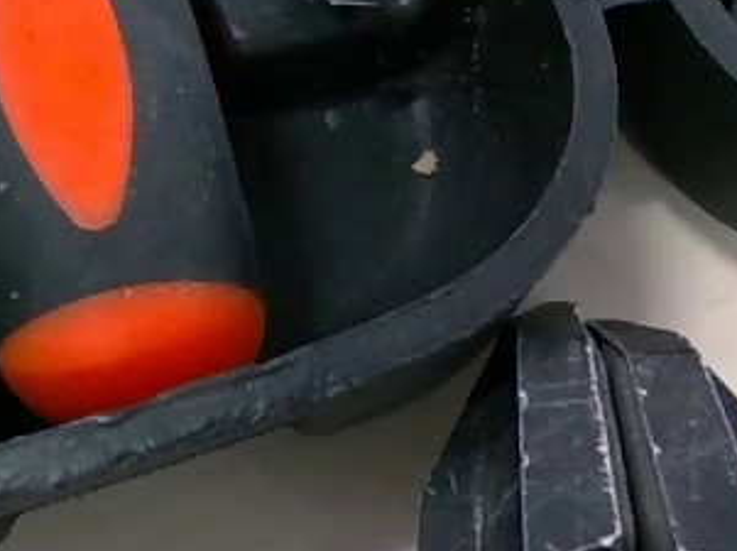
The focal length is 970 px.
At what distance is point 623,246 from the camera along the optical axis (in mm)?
111

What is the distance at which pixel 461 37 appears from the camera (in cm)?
10.9

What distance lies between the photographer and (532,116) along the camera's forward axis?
96 mm

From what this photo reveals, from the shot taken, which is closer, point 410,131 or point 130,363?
point 130,363

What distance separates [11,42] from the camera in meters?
0.09

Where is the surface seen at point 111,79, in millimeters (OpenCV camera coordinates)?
(-22, -17, 90)

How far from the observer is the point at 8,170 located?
86mm

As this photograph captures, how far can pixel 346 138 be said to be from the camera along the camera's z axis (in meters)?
0.12

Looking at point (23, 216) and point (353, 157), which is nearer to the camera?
point (23, 216)

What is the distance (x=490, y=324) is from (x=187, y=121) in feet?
0.11

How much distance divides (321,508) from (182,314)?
2.6cm

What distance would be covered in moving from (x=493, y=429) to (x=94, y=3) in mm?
53

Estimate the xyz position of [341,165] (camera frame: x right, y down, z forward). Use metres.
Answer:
(-0.003, -0.013, 0.113)

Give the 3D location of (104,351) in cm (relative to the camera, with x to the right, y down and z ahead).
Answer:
(-2.1, 0.6, 8.1)

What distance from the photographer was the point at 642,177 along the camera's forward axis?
0.12 meters

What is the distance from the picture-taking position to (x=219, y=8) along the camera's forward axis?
10.3 centimetres

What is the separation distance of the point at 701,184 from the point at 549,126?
3.0 centimetres

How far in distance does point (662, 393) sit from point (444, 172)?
4.5 cm

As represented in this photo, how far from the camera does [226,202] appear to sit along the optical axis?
9.0 cm

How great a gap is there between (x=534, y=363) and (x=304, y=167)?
44mm
